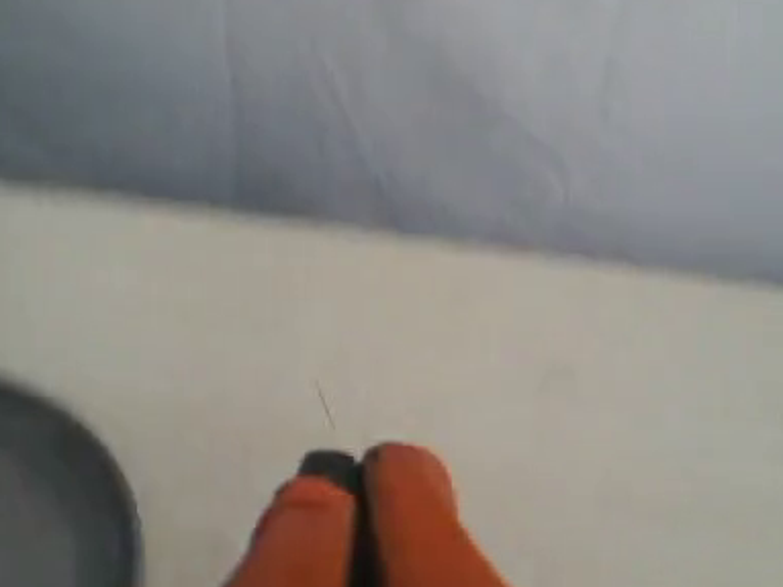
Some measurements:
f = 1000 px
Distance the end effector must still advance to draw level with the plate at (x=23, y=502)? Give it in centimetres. 27.8
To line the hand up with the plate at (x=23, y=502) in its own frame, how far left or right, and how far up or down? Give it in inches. 5.8 left, 7.3 down
